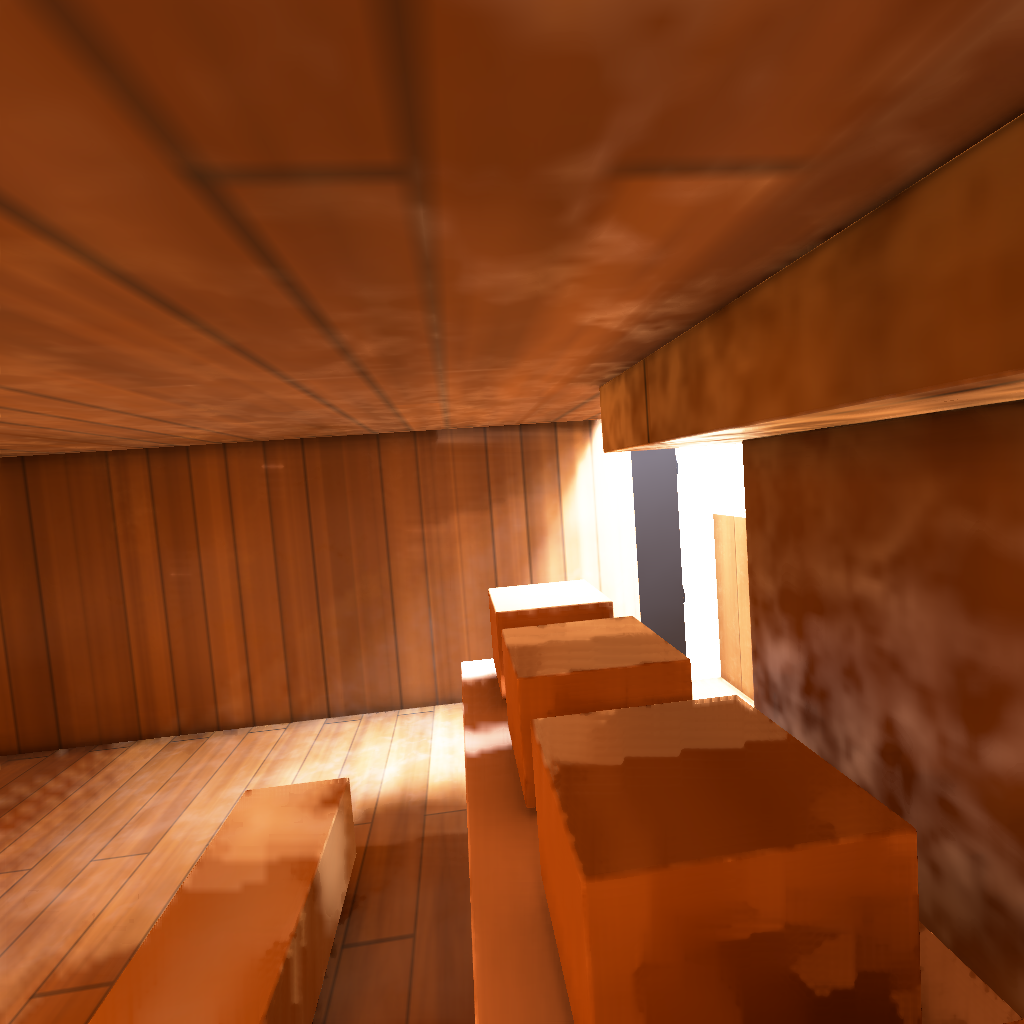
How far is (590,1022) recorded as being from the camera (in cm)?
17.8

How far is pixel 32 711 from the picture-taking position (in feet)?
2.81

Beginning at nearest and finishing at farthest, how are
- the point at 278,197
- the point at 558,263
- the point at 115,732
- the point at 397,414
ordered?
the point at 278,197, the point at 558,263, the point at 397,414, the point at 115,732

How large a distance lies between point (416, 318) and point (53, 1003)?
1.933ft

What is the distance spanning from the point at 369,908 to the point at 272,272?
1.753 feet

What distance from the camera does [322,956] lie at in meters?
0.39

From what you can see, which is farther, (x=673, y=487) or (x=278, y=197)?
(x=673, y=487)

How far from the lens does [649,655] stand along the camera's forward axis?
1.237 ft

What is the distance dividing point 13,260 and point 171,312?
0.214 ft

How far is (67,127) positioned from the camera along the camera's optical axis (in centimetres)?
12.5

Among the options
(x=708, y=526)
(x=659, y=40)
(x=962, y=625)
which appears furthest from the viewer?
(x=708, y=526)

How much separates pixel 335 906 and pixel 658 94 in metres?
0.55

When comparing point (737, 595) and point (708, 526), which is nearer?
point (737, 595)

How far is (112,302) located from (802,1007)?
382mm

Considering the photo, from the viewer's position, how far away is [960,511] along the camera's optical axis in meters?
0.28

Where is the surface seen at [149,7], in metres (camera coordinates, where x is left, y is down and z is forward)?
(0.065, -0.090, 0.096)

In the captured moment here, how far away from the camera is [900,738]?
13.05 inches

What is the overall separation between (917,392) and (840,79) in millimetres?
105

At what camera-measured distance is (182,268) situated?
0.20m

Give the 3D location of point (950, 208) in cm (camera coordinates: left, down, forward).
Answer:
(-13.7, -9.5, 16.8)

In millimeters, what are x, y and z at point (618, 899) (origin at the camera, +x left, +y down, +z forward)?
(-35, 127, 176)

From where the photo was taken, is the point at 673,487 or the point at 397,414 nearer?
the point at 397,414

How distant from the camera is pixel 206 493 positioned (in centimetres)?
86.5
